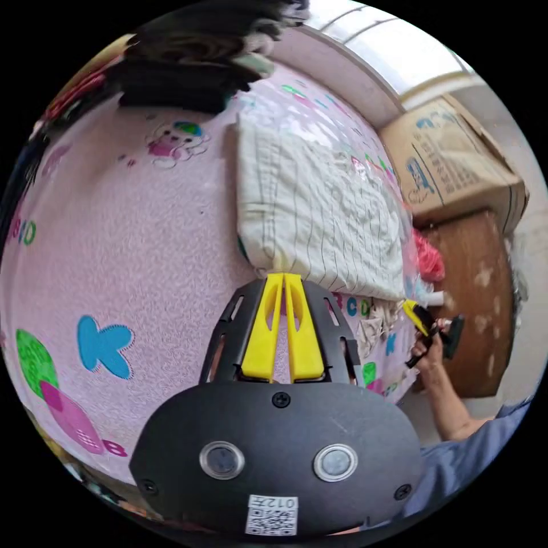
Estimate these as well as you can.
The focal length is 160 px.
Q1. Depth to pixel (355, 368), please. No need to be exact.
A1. The range from the camera to pixel (355, 368) is 6 centimetres.

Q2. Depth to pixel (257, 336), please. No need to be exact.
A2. The range from the camera to pixel (257, 336) is 8 centimetres.

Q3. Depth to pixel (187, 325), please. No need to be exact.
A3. The range from the camera to pixel (187, 325) is 16 centimetres.

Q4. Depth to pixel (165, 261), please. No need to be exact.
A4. The range from the camera to pixel (165, 261) is 16 centimetres.

